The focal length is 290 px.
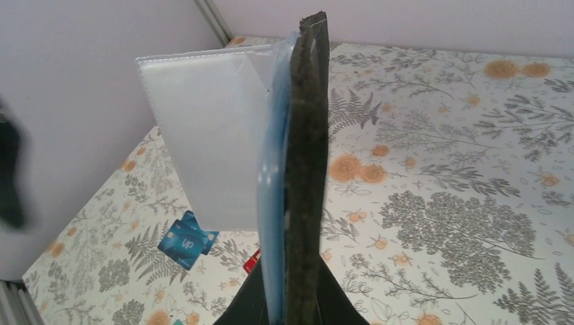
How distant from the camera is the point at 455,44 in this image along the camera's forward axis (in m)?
0.462

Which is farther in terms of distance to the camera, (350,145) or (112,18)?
(112,18)

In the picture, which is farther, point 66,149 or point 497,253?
point 66,149

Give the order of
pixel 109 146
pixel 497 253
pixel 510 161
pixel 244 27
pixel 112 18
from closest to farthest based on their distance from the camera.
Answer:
pixel 497 253, pixel 510 161, pixel 112 18, pixel 109 146, pixel 244 27

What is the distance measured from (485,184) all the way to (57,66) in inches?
28.32

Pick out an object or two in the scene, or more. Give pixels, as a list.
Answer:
- clear sleeve [204, 135]

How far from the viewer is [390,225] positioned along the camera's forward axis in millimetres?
355

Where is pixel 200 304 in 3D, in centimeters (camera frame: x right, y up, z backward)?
(-11.9, -18.8, -39.0)

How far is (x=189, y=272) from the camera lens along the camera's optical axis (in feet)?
1.388

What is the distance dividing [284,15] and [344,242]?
0.493 meters

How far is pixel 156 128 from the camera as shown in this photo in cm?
66.1

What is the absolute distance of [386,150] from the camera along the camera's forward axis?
0.412 m

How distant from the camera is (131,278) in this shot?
1.493 feet

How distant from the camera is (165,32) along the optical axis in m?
0.666

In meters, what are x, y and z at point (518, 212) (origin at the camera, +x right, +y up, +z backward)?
(0.250, -0.051, -0.312)

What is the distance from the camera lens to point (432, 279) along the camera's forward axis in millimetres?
308

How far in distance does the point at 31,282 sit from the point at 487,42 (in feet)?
2.887

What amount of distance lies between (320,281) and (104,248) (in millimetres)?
569
